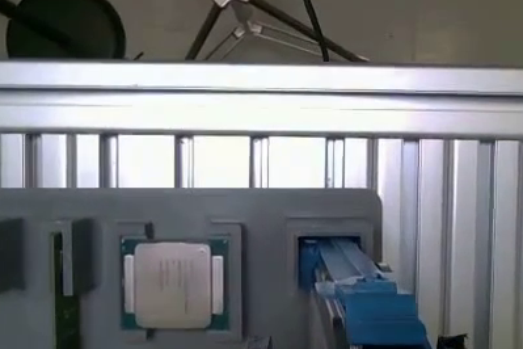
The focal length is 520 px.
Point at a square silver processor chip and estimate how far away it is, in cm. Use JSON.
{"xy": [172, 272], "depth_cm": 25.6}
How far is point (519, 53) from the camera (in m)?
1.085
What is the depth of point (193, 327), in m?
0.257
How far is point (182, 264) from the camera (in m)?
0.256
